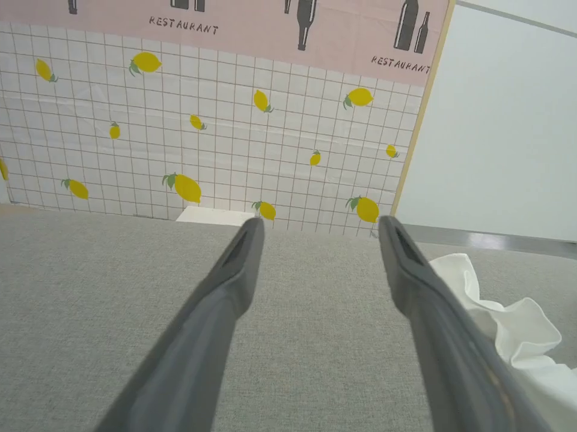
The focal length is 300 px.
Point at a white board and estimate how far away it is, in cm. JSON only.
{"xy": [550, 113], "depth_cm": 107.9}
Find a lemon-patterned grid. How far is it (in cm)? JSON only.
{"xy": [243, 156], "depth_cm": 92.5}
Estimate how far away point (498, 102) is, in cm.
105.6
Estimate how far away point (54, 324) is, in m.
0.26
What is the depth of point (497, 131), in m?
1.10
